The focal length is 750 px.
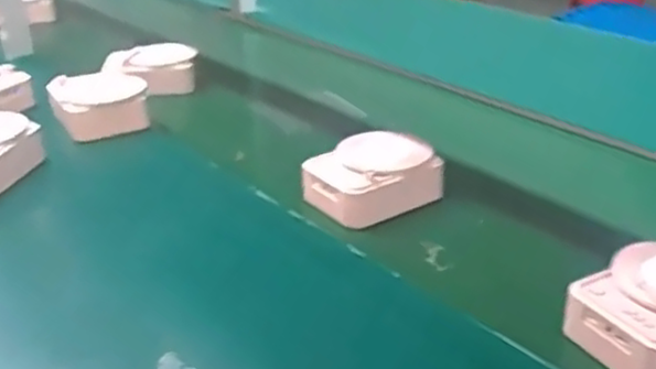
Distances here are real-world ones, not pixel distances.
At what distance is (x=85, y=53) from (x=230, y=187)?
945 millimetres

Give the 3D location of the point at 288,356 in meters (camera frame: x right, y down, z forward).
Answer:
(-0.030, 0.129, 0.565)

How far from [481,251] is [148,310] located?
1.021ft

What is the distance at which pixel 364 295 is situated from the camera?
620 mm

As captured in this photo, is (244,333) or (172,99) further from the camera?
(172,99)

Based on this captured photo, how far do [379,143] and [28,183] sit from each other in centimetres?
40.4

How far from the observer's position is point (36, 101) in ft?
3.43

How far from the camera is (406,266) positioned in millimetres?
670

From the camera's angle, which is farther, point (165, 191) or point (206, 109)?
point (206, 109)

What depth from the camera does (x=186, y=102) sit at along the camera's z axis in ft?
3.35

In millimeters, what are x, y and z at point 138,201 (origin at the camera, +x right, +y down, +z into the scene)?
(-199, 17, 802)

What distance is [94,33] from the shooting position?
170.9 cm

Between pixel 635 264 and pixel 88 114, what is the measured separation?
66.7cm

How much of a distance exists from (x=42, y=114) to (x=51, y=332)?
1.702ft

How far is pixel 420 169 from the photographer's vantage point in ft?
2.55

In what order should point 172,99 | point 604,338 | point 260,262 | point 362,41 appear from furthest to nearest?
point 362,41
point 172,99
point 260,262
point 604,338

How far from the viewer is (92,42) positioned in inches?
65.69

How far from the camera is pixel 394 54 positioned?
168.8 centimetres

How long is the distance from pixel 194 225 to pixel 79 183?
215 millimetres

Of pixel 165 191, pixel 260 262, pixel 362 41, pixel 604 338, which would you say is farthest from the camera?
pixel 362 41

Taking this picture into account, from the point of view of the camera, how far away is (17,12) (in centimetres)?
130.8

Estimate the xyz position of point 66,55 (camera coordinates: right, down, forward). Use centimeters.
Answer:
(-52.8, -26.1, 154.6)
